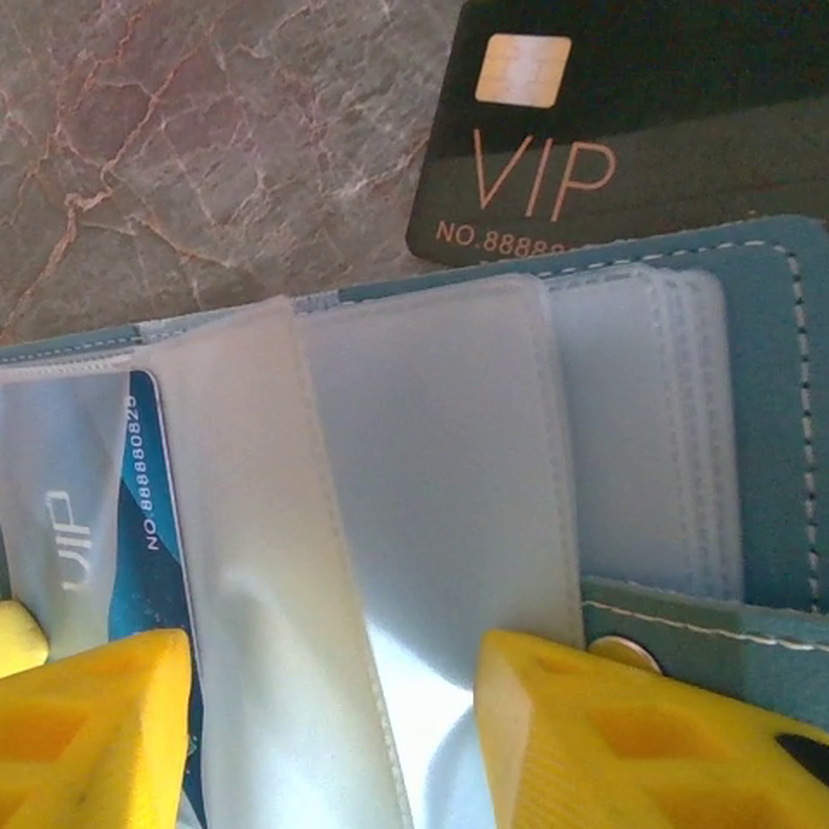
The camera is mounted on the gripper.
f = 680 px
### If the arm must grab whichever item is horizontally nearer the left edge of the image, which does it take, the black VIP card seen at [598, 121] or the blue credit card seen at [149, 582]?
the blue credit card

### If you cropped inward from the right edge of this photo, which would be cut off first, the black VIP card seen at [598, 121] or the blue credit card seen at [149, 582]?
the black VIP card

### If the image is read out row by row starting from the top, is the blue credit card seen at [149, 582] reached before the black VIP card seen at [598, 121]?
no

